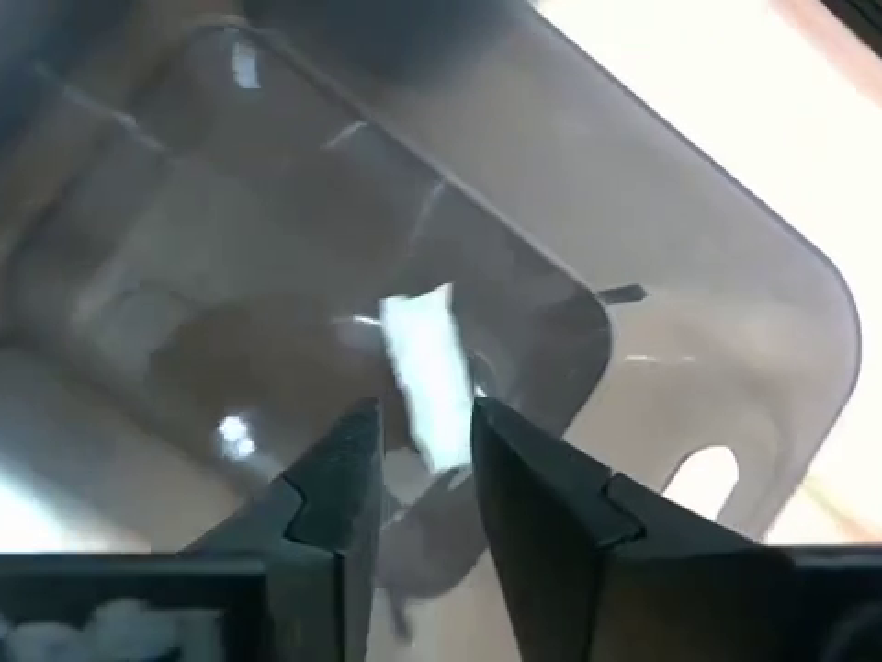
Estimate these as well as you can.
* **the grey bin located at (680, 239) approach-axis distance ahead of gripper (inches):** 4
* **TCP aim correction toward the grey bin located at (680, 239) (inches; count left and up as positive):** [-4, 0]
